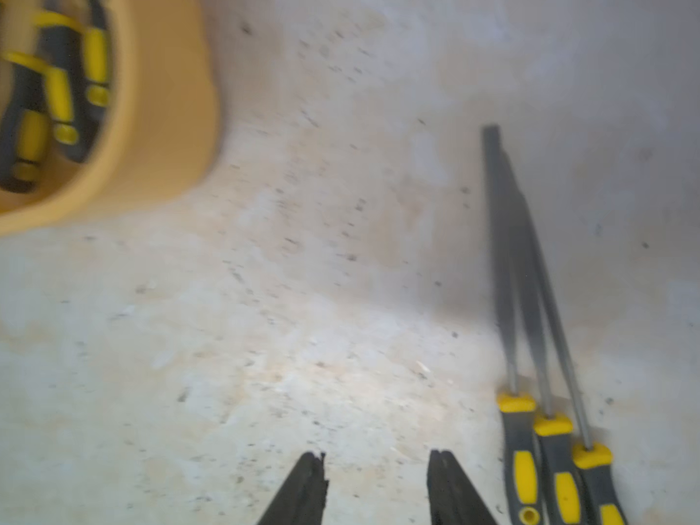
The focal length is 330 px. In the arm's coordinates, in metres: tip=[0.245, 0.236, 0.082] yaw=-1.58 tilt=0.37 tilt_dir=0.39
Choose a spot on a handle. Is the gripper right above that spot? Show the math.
Handle: at (607, 518)
Where the gripper would land: (401, 353)
Offset right in the picture ≈ 0.097 m
Offset up in the picture ≈ -0.064 m
Picture right, in the arm's axes = (cos(yaw), sin(yaw)) = (cos(-1.58), sin(-1.58)) = (-0.009, -1.000)
Picture up, in the arm's axes = (-sin(yaw), cos(yaw)) = (1.000, -0.009)
Move = offset right * picture right + offset up * picture up = 0.097 * (-0.009, -1.000) + (-0.064) * (1.000, -0.009) = (-0.065, -0.096) m
Goal = tip + move = (0.245, 0.236) + (-0.065, -0.096) = (0.180, 0.140) m
Length of the move = sqrt((-0.065)^2 + (-0.096)^2) = 0.116 m
Lined up (within 0.02 m)? 0.116 >= 0.02, so no
